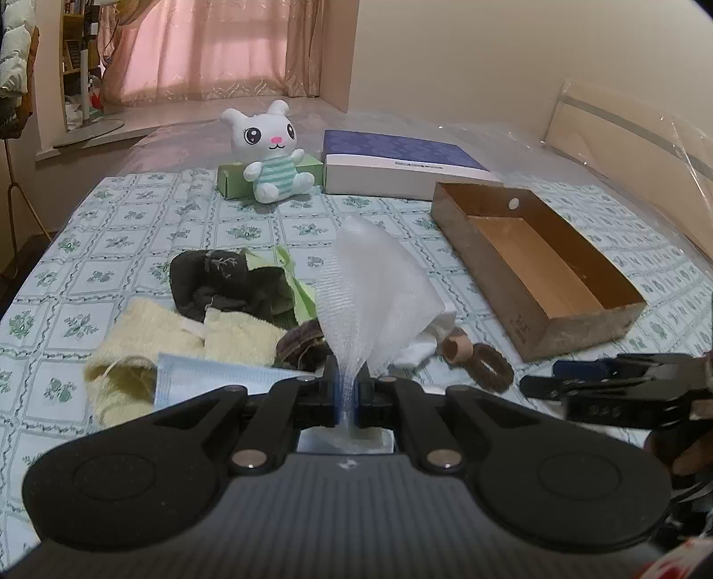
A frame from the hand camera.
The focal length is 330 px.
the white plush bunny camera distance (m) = 0.50
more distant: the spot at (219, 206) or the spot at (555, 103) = spot at (555, 103)
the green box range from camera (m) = 0.53
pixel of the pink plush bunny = can't see any pink plush bunny
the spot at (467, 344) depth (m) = 0.30
